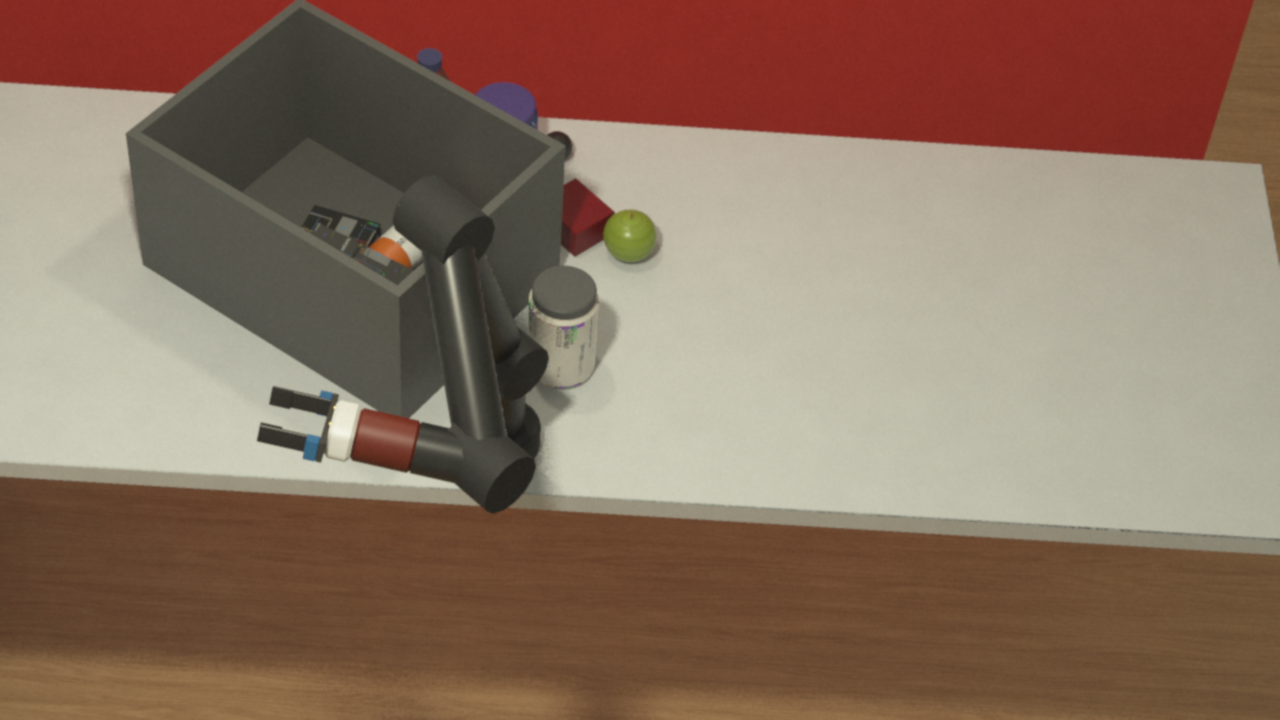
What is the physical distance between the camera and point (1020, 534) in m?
2.89

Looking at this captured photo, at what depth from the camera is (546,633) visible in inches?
144.09

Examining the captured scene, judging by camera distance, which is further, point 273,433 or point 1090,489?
point 1090,489

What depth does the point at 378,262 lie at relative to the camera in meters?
2.97

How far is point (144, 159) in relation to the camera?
2.90 m

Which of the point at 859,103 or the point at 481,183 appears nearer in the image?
the point at 481,183

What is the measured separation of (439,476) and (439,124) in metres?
0.65

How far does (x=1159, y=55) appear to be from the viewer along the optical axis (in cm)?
349.4

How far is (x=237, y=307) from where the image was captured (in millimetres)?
2979

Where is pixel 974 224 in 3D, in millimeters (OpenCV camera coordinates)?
(418, -169, 3180)

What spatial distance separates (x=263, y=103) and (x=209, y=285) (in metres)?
0.25

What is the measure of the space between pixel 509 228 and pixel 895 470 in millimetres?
521

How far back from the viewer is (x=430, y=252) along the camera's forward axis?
2520 millimetres

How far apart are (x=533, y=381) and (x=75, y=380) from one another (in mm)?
551

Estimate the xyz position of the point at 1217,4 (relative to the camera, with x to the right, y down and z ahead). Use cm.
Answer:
(77.7, -47.8, 342.2)

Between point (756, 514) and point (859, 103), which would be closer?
point (756, 514)

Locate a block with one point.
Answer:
(582, 218)

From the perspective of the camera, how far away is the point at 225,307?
3.00 m
